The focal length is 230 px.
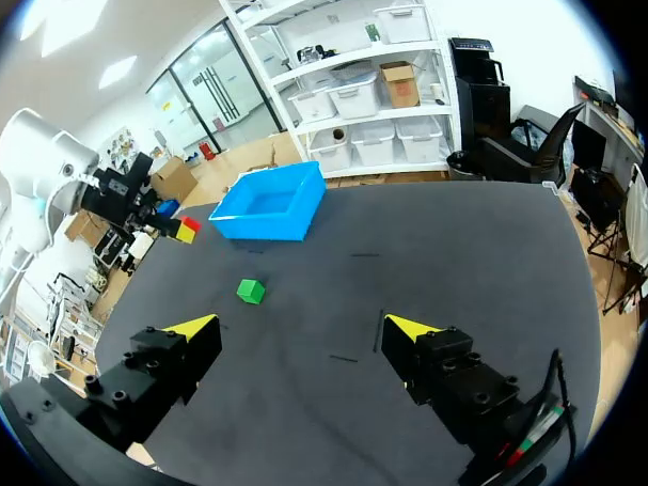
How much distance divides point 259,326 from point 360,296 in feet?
0.520

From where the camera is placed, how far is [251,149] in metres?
3.119

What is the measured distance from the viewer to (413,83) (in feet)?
3.218

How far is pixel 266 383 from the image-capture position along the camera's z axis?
25.5 cm

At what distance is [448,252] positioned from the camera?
0.295 metres

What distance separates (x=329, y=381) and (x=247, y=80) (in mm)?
3898

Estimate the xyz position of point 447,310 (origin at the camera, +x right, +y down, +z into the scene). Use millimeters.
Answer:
(156, 84, 244)

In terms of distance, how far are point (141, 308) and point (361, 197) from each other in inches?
25.03

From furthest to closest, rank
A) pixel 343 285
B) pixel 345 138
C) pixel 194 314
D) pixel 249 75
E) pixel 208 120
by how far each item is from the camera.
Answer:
pixel 208 120 > pixel 249 75 > pixel 345 138 > pixel 194 314 > pixel 343 285

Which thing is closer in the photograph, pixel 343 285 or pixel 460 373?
pixel 460 373

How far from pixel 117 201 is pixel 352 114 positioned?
1313mm

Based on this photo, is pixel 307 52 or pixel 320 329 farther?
pixel 307 52

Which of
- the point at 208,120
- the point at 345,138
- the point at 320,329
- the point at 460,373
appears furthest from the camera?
the point at 208,120

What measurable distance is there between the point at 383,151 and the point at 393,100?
0.369 meters

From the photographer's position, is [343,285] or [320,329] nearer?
[320,329]

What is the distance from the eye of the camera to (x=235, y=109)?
3139 millimetres

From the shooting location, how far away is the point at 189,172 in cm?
291.4

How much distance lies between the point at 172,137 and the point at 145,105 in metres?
1.067

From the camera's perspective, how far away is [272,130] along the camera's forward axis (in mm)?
3377

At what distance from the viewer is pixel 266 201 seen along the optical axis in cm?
55.5

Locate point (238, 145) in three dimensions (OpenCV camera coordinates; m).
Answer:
(-1.543, -1.783, 3.652)

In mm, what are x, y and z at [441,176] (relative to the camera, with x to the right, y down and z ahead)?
(831, -460, 1390)

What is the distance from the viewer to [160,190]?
9.040 feet
